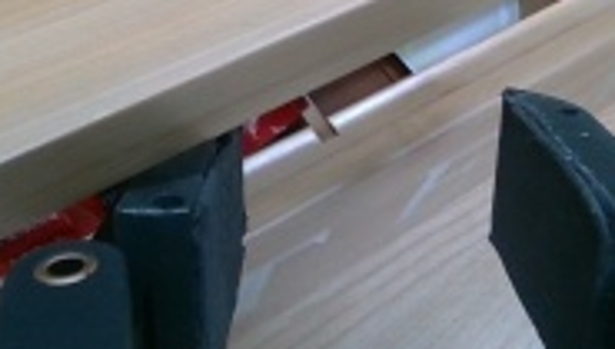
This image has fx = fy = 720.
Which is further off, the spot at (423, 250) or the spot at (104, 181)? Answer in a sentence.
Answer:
It's the spot at (423, 250).
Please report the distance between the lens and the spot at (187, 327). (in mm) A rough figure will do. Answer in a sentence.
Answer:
It's 77 mm away.
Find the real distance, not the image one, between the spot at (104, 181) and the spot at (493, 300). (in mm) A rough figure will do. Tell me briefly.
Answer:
Close to 138 mm.
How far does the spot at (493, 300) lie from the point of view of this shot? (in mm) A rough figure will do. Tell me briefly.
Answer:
About 193 mm from the camera.
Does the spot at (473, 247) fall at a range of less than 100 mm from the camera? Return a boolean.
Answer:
False
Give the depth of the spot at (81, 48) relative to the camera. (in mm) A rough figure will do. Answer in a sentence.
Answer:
It's roughly 76 mm from the lens.
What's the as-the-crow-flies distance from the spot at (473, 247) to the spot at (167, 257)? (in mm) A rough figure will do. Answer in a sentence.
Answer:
The distance is about 138 mm.
